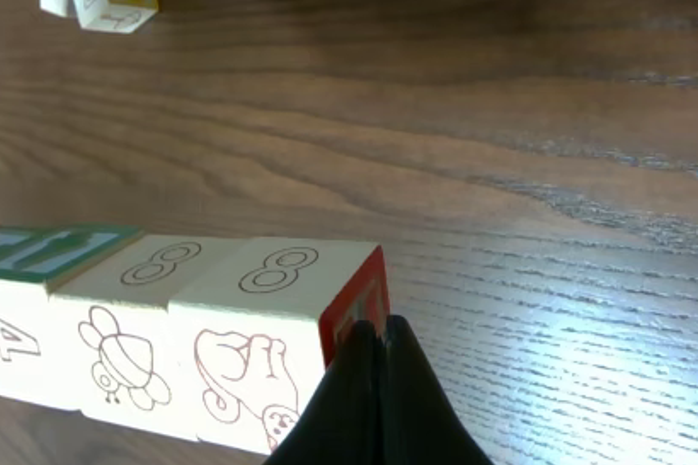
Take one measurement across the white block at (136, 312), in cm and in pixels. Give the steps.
Actual size ~ 4.0 cm
Endpoints: (110, 420), (156, 235)
Size in pixels = sqrt((156 - 110)**2 + (420 - 235)**2) = 191 px
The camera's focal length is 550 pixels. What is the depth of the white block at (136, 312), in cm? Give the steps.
Depth = focal length * actual size / size in pixels = 550 * 4.0 / 191 = 11.5 cm
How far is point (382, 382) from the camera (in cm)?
7.7
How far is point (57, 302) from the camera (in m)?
0.110
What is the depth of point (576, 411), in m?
0.184
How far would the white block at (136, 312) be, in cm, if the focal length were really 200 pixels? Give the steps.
Depth = focal length * actual size / size in pixels = 200 * 4.0 / 191 = 4.2 cm
